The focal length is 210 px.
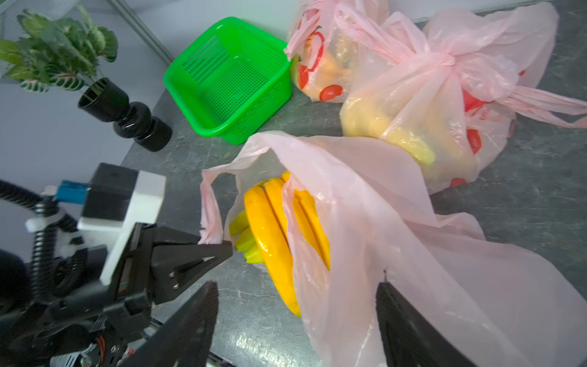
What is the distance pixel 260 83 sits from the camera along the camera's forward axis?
57.5 centimetres

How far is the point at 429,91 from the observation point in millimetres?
243

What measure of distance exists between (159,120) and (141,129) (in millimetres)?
59

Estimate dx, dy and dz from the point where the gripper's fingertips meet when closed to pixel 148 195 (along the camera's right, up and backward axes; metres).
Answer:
(-0.117, 0.038, -0.068)

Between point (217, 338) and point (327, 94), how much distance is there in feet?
1.508

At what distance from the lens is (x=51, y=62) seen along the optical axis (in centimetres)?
41.4

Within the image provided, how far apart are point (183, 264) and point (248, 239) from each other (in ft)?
0.275

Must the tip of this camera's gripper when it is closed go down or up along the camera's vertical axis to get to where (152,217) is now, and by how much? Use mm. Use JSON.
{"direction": "up", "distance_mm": 21}

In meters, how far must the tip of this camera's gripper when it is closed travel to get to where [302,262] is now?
0.095

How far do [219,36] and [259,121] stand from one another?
1.107ft

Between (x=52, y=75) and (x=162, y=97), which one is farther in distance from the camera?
(x=162, y=97)

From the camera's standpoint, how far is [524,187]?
28.9 centimetres

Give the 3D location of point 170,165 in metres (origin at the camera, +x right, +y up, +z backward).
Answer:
(-0.347, 0.034, -0.569)

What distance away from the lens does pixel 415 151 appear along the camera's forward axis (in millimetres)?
251

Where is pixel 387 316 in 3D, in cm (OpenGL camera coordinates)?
(3.7, -5.2, -8.3)

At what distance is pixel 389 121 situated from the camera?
0.911ft

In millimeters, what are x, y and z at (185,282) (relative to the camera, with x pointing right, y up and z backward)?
(-114, -101, -214)

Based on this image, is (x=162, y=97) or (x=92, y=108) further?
(x=162, y=97)

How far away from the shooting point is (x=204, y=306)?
0.267ft

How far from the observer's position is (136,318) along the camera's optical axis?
0.171 meters

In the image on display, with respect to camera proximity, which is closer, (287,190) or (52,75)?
(287,190)

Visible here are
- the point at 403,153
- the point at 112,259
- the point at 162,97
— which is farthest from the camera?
the point at 162,97

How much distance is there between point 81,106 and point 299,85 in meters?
0.513

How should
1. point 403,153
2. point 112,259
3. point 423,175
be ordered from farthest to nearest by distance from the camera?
1. point 423,175
2. point 403,153
3. point 112,259

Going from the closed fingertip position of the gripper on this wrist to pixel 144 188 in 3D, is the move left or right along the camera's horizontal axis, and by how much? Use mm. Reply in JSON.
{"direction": "left", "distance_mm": 122}

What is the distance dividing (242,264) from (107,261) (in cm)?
23.3

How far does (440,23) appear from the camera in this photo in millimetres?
233
